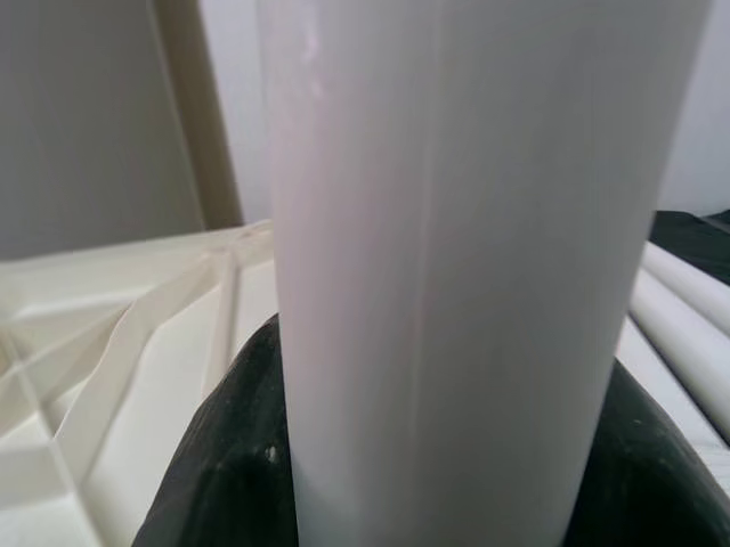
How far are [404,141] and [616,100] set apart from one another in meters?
0.022

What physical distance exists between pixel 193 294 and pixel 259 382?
32.1cm

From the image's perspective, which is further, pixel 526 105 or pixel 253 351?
pixel 253 351

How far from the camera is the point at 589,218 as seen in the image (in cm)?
5.1

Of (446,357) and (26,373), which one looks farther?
(26,373)

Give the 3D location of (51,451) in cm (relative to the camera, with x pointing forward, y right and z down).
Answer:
(20.7, -14.1, 8.4)

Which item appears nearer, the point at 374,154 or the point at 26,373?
the point at 374,154

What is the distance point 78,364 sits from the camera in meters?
0.285

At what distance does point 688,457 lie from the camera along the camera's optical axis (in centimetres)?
5.8

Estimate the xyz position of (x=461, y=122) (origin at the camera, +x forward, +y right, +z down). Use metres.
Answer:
(0.045, 0.010, -0.014)

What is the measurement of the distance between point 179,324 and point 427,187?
0.316m

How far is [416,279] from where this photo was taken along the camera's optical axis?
0.052 meters

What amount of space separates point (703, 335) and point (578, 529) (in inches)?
8.48

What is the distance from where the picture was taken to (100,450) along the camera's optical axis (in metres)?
0.208

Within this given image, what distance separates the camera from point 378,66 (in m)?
0.045

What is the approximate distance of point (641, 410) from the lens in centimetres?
6.2

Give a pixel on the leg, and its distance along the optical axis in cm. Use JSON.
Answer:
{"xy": [455, 229], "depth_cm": 4.9}

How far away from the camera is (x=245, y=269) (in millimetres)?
427
